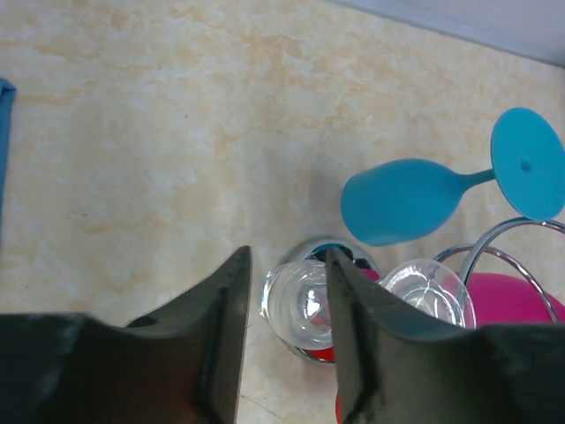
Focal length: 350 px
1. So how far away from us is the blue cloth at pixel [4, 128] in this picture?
Somewhere near 0.300 m.
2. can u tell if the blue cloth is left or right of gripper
I'm going with left.
